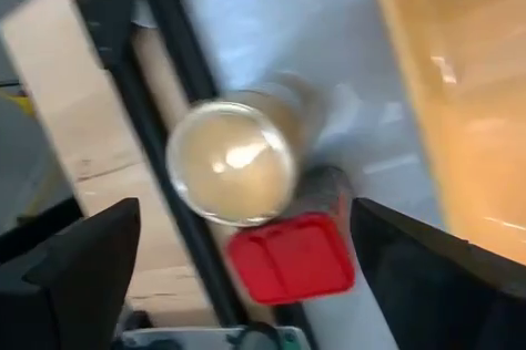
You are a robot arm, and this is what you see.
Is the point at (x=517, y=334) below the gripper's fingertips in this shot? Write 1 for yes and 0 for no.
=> 1
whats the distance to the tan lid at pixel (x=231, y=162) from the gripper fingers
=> 5.0 centimetres
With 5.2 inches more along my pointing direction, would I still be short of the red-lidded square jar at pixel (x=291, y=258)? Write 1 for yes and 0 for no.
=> 0
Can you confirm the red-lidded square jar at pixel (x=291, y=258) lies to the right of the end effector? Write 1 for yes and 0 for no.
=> 1
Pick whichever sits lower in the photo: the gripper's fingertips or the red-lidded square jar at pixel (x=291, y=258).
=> the red-lidded square jar at pixel (x=291, y=258)
